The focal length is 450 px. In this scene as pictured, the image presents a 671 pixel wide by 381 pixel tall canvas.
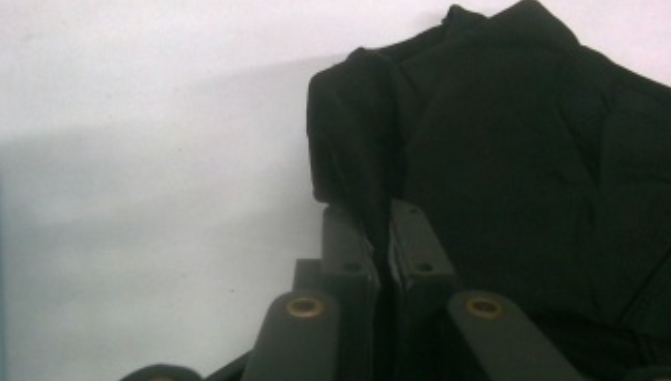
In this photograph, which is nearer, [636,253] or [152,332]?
[152,332]

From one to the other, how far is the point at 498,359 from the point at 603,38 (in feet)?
0.66

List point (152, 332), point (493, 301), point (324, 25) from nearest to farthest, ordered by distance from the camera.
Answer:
point (493, 301), point (152, 332), point (324, 25)

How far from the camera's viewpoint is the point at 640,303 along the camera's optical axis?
0.462ft

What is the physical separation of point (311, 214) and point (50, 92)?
3.44 inches

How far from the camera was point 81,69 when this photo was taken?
0.14 metres

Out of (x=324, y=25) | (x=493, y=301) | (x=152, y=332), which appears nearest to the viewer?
(x=493, y=301)

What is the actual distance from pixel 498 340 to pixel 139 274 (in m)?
0.10

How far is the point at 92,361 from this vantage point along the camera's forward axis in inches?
4.29

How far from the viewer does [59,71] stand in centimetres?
13.8

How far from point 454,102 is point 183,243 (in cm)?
10.7

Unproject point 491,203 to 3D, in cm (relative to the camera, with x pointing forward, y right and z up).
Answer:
(14.9, 5.1, -0.5)

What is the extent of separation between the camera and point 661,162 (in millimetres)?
178

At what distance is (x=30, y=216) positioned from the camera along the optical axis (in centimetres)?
11.9

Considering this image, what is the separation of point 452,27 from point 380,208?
0.11 meters

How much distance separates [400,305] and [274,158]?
7.9 cm

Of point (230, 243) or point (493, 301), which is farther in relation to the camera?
point (230, 243)

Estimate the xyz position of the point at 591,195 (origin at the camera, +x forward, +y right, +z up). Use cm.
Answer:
(16.5, 9.3, -0.2)

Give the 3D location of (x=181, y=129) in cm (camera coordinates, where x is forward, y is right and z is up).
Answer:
(14.0, -4.8, 1.9)

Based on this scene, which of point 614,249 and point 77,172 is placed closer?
point 77,172

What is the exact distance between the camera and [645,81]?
0.20 metres

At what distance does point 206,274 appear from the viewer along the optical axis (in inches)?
4.89

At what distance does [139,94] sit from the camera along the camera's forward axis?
0.464ft
